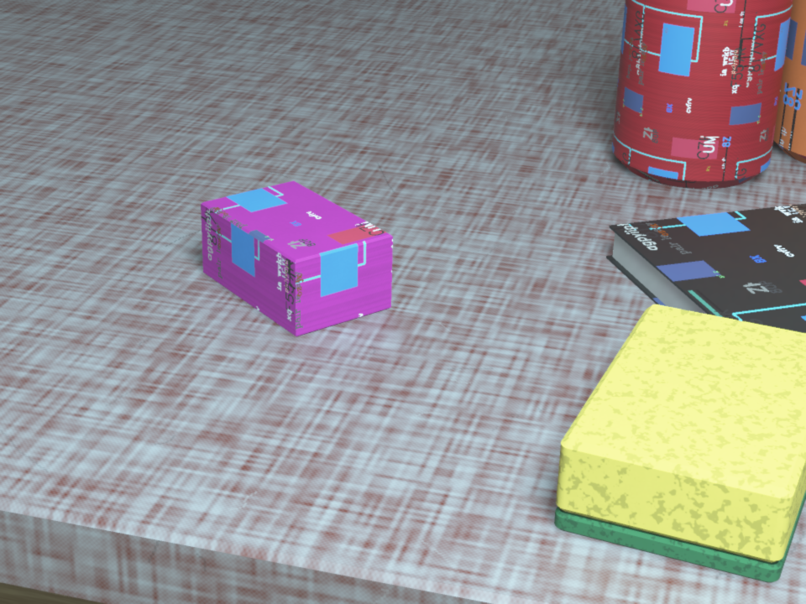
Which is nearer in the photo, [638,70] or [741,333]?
[741,333]

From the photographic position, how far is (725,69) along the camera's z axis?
638mm

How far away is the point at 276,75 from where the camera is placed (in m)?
0.804

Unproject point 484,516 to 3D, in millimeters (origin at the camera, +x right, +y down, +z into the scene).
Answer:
(24, 62, 430)

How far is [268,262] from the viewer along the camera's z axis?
20.88 inches

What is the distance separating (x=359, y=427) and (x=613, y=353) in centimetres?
10.3

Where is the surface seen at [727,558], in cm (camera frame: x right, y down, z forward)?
(8.8, 7.0, 40.6)

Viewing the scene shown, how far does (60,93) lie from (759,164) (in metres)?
0.353

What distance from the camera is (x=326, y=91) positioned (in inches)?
30.75

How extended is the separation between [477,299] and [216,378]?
0.112 m

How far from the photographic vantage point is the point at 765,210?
1.997 ft

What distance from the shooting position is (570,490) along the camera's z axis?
0.417 m

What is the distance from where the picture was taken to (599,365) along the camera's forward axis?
515mm

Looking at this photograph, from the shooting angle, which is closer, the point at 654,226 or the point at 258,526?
the point at 258,526

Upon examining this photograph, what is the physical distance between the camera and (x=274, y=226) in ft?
1.776

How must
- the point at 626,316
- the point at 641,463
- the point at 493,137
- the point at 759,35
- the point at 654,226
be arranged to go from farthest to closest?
the point at 493,137 → the point at 759,35 → the point at 654,226 → the point at 626,316 → the point at 641,463

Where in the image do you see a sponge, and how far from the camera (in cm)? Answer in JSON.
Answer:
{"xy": [693, 445], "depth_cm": 41.1}

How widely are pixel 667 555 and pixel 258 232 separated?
20.0 centimetres
